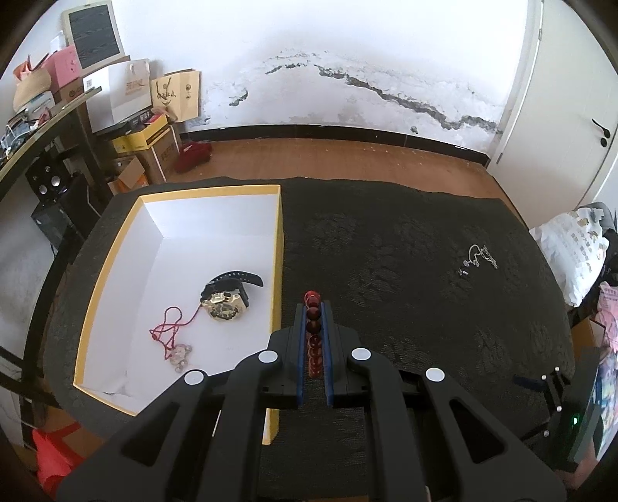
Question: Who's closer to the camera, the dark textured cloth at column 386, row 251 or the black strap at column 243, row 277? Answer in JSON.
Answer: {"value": "black strap"}

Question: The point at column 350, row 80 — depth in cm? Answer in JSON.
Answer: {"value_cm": 119.8}

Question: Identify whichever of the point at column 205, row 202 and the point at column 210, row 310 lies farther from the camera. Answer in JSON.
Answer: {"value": "point at column 205, row 202"}

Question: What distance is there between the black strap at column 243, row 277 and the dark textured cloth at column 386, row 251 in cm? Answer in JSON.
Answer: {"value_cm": 24.0}

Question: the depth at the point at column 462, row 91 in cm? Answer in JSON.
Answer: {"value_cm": 112.5}

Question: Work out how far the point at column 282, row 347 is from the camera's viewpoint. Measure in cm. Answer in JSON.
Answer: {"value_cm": 8.7}

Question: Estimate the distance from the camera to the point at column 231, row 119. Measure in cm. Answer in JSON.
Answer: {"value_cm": 139.3}

